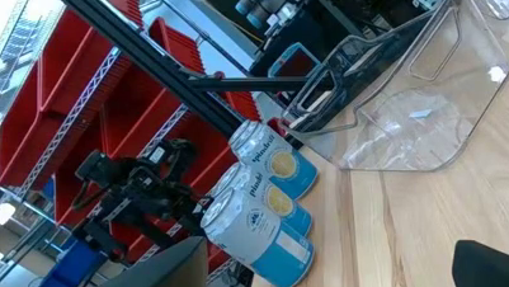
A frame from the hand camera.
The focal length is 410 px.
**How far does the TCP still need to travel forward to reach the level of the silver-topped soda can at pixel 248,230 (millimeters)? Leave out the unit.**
286

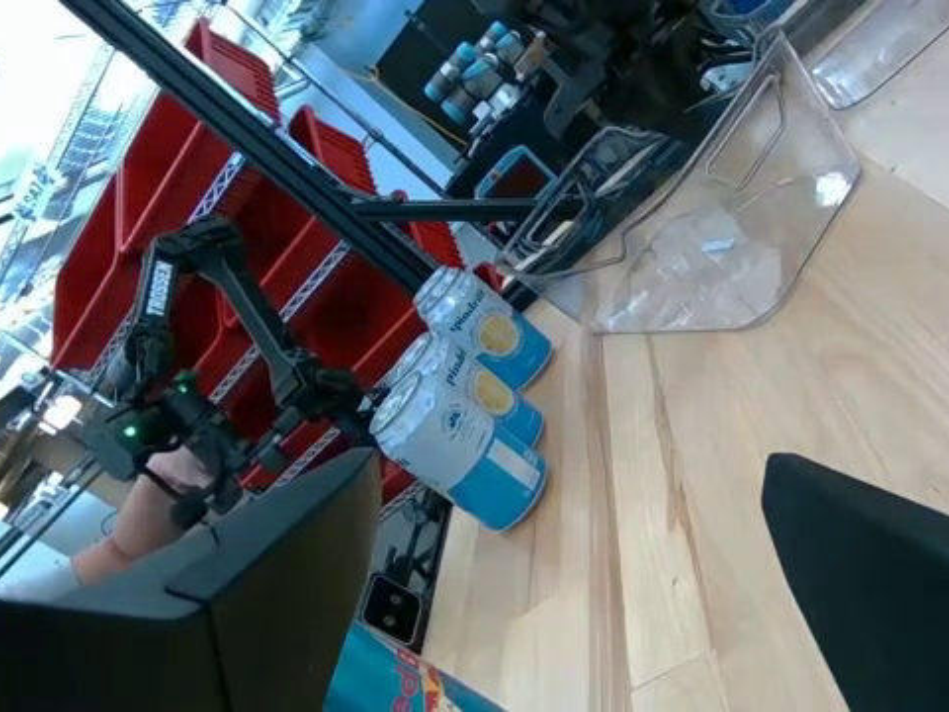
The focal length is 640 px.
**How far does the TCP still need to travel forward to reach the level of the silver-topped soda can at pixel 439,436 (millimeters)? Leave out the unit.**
286

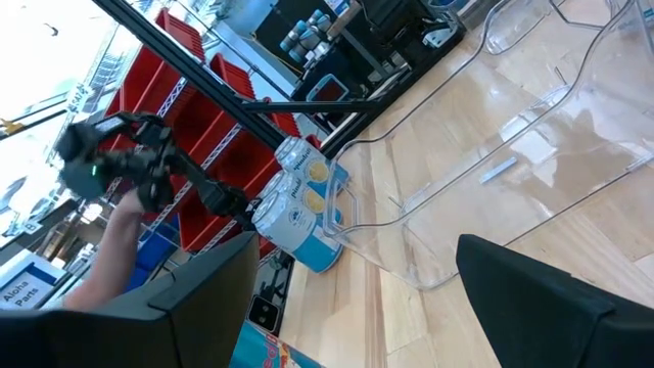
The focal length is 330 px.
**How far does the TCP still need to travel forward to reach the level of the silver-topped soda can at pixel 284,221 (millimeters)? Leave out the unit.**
286

